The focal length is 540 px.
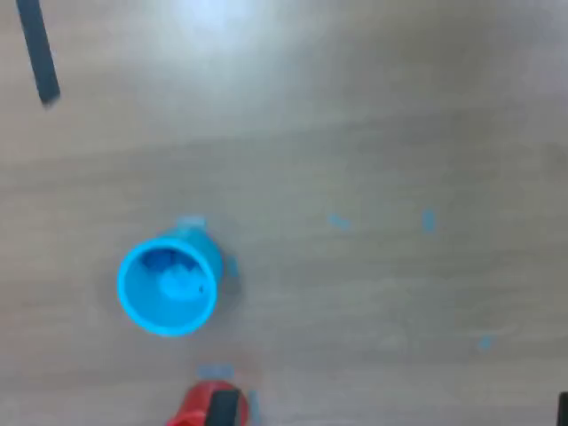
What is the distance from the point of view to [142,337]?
0.635 metres

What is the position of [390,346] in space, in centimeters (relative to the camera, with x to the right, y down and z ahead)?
(12.0, 14.8, 61.1)

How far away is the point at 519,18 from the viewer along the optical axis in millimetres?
507

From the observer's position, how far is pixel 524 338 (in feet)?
1.952

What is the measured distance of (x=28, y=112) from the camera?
0.571 meters

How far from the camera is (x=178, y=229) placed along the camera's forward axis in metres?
0.579

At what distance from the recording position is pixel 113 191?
587 mm

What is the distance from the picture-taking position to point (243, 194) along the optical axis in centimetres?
57.6

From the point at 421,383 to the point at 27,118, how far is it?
51.7 cm

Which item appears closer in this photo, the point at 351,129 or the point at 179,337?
the point at 351,129

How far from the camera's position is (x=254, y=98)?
54.7 cm

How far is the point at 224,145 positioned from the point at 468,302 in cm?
31.0

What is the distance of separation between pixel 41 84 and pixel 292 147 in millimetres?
265

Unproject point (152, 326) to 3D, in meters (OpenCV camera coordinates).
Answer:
(-0.132, 0.113, 0.551)

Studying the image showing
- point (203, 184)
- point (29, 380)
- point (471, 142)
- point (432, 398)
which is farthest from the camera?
point (29, 380)

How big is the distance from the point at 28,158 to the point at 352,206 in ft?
1.144

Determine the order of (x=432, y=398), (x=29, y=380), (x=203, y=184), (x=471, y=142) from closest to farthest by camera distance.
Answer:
(x=471, y=142) → (x=203, y=184) → (x=432, y=398) → (x=29, y=380)

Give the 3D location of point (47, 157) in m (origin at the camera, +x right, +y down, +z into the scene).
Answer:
(-0.251, -0.061, 0.583)

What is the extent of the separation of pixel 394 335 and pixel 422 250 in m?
0.105

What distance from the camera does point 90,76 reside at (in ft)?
1.821

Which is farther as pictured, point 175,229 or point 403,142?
point 175,229

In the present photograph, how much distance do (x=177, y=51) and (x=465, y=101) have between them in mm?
286
